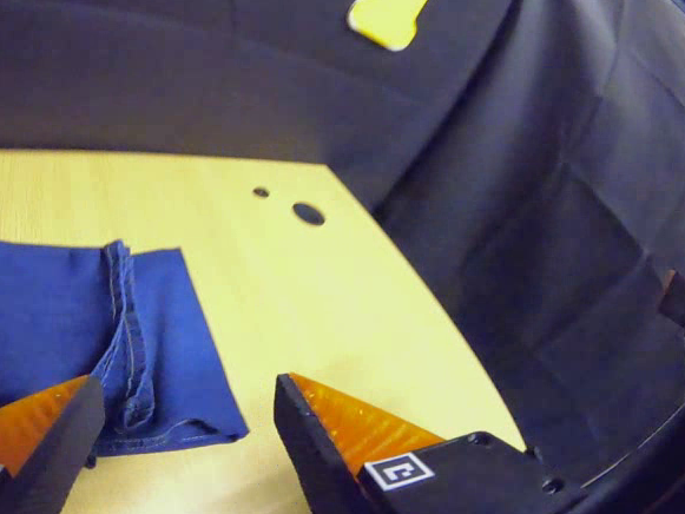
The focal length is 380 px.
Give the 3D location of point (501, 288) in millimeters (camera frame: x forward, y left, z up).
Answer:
(660, -305, -70)

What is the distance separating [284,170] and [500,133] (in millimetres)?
393

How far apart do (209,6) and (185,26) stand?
0.032m

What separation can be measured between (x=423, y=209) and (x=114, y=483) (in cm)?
66.5

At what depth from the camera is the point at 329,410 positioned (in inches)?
4.54

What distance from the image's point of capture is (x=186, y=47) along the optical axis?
28.4cm

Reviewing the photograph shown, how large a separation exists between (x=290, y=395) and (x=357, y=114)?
0.472m

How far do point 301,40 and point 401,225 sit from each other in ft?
1.531

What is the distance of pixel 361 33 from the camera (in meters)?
0.371

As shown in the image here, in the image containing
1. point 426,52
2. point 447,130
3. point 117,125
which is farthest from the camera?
point 447,130

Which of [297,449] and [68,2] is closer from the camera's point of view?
[297,449]

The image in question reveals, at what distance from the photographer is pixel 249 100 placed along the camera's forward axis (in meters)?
0.393

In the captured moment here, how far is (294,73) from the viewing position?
15.07 inches

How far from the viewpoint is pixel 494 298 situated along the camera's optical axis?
67.2cm

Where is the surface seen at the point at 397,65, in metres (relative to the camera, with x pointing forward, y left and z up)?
(0.448, -0.098, 0.276)

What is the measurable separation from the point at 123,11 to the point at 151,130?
0.173 metres

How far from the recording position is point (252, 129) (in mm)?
445

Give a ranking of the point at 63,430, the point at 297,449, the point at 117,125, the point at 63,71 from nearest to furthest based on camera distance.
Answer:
the point at 63,430 < the point at 297,449 < the point at 63,71 < the point at 117,125

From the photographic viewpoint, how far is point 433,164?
0.671m

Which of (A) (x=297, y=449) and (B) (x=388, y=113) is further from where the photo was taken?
(B) (x=388, y=113)

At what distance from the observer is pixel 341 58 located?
391mm

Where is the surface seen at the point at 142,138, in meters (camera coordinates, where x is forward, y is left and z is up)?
(0.368, 0.223, 0.157)

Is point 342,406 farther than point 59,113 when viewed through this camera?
No
